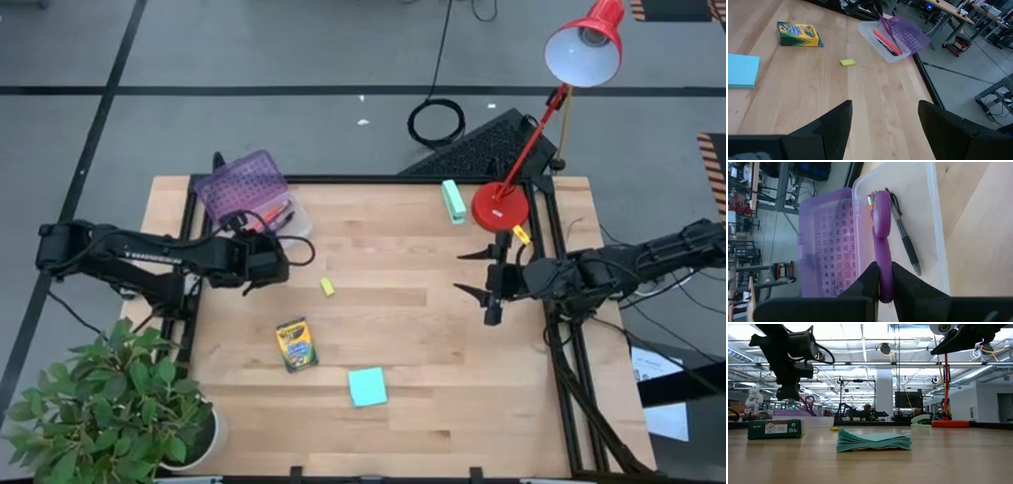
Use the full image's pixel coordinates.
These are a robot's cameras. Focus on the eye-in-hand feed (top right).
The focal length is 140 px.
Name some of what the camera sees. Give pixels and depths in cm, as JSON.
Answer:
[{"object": "pink pen", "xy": [884, 38], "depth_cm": 60.9}]

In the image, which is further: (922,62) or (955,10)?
(955,10)

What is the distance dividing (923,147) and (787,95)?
34.2 cm

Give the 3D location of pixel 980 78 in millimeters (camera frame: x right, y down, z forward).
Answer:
(2280, -52, 2991)

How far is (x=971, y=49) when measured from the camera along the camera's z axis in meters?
4.122

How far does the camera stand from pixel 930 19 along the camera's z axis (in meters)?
3.739

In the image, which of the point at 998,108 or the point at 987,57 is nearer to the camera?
the point at 998,108

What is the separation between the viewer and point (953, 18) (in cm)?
328.7

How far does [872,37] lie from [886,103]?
10.87 inches

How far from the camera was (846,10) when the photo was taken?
0.437 meters

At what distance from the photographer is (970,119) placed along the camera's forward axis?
1953mm

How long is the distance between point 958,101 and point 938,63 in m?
0.804

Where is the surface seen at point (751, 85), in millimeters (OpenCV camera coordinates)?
(-233, 9, 277)

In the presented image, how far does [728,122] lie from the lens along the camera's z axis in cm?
23.5

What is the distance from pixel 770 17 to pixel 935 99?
1.922 ft

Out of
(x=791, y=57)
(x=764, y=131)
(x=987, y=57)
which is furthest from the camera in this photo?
(x=987, y=57)

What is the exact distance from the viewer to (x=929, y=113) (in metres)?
0.090

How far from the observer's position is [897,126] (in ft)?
1.214
